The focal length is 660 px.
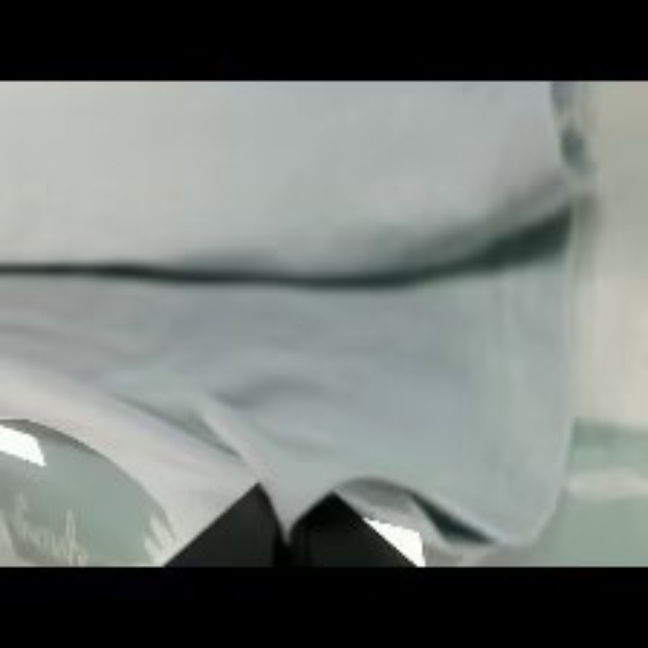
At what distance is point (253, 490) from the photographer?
17.7cm

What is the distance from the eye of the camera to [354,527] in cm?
15.1

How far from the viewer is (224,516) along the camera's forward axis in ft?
0.517

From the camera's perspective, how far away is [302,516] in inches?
6.54

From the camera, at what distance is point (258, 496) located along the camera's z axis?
0.172 metres

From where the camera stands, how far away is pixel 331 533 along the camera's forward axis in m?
0.148

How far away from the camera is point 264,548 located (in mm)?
145

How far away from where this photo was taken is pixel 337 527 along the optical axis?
0.494ft
